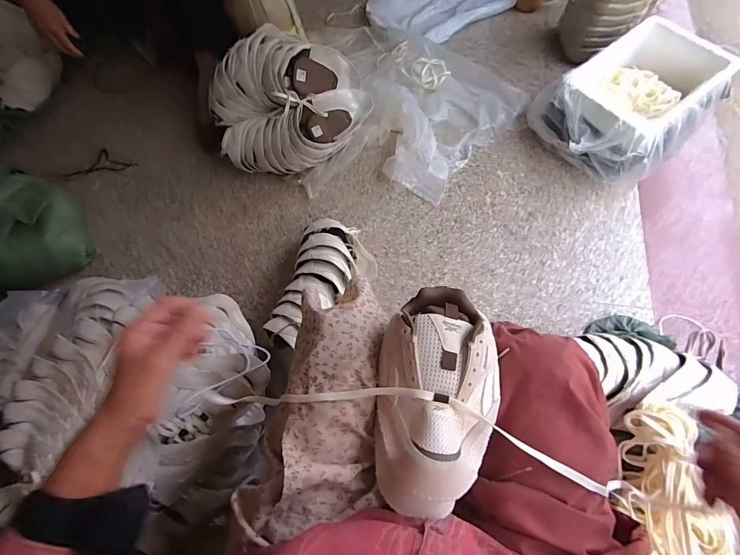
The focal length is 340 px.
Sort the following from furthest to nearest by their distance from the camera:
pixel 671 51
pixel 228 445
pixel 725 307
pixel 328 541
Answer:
pixel 671 51 → pixel 725 307 → pixel 228 445 → pixel 328 541

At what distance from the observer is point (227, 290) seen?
0.905 m

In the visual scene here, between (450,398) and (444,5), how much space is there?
140.3 centimetres

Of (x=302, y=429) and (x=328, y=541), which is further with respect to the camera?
(x=302, y=429)

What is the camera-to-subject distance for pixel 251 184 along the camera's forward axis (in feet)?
3.357

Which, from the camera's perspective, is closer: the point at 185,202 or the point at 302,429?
the point at 302,429

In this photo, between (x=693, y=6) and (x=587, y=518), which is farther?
(x=693, y=6)

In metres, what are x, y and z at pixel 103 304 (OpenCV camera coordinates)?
(-0.583, 0.058, 0.752)

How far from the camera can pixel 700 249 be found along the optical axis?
2.785ft

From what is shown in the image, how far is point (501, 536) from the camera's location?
330mm

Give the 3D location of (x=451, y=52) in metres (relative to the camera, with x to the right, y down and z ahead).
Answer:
(0.263, -0.726, 1.107)

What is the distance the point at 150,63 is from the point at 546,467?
1604 millimetres

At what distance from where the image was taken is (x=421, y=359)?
1.185ft

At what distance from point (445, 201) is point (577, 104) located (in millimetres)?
389

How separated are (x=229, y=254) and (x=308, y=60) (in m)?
0.571

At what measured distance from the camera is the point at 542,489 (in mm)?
336

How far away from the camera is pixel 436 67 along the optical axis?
3.487 ft

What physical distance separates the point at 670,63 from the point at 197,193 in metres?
1.360

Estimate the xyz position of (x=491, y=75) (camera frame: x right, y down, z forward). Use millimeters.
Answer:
(384, -636, 1080)

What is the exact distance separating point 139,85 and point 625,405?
1470 mm

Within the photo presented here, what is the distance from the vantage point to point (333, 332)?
41.3cm

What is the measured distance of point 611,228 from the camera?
88.1 cm

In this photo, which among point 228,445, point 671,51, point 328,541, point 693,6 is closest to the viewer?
point 328,541
